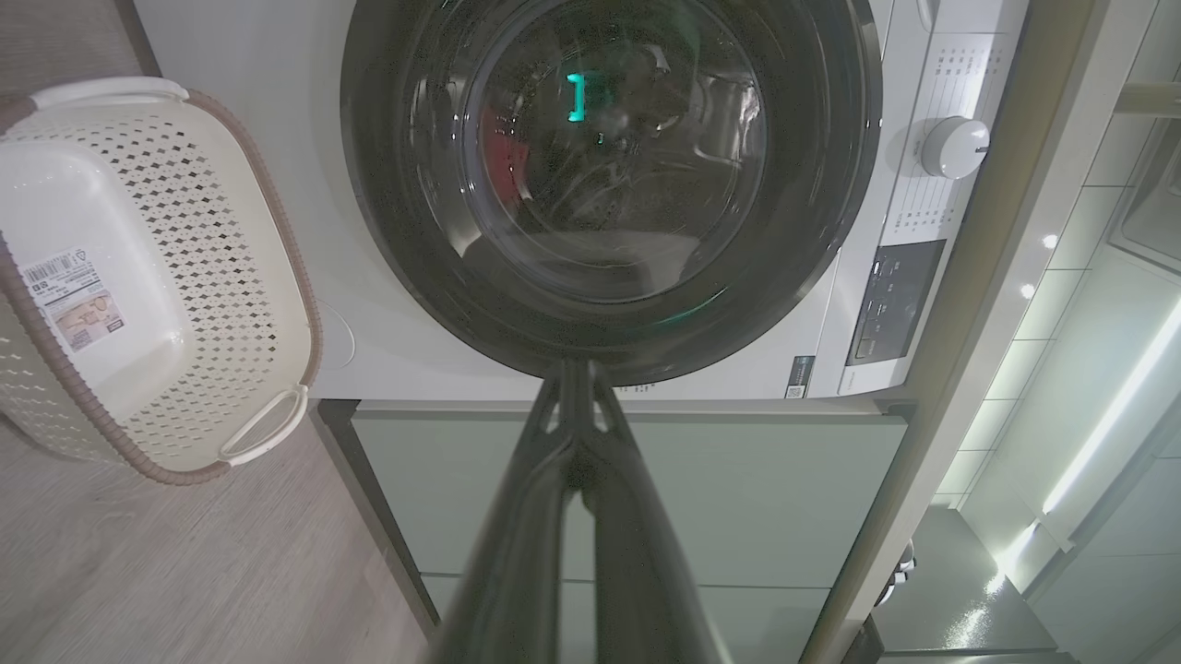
Operator: the white dial located at (x=954, y=145) how wide
Report lengths in cm. Spell it out.
Robot: Six centimetres.
